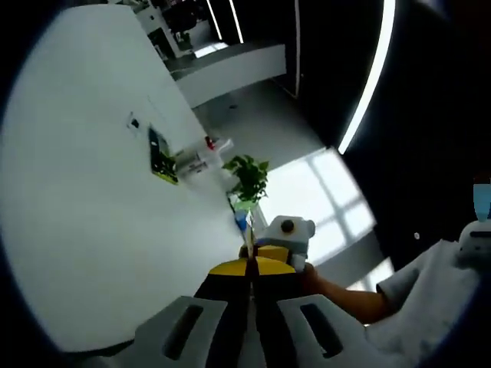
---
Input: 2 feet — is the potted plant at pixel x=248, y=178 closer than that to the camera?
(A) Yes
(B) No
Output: B
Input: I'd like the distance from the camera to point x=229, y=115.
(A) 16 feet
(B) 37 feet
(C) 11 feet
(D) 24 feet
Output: C
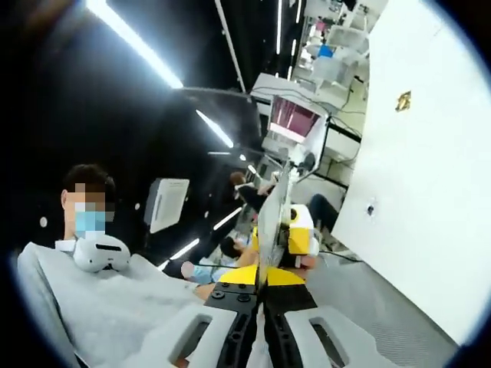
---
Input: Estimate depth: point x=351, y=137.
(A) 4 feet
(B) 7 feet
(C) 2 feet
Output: C
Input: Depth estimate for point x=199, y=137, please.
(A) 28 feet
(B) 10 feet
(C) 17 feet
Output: B
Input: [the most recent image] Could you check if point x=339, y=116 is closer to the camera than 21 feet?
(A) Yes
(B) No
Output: A
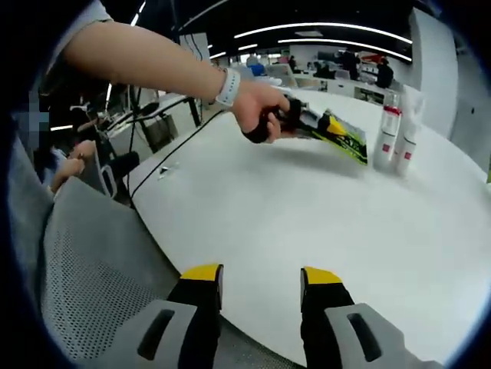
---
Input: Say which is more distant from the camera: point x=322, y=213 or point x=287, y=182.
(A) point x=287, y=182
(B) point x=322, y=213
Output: A
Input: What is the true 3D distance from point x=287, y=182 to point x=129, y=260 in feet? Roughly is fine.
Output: 1 foot
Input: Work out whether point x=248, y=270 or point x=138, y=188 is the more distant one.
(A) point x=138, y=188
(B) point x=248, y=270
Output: A
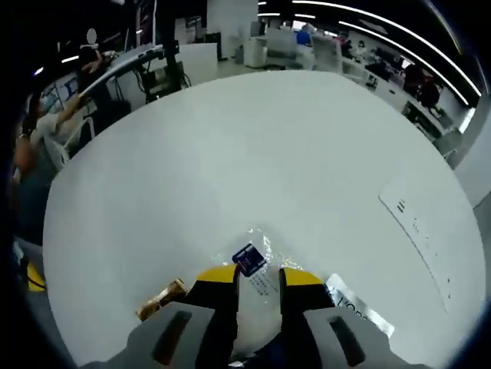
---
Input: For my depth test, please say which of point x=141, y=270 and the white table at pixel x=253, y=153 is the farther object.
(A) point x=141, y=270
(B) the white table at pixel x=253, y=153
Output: B
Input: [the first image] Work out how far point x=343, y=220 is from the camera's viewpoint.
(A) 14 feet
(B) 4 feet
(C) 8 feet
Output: C
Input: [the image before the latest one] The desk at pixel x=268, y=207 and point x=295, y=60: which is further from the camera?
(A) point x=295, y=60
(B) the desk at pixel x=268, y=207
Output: A
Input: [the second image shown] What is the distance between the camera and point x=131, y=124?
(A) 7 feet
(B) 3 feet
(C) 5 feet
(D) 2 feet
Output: C
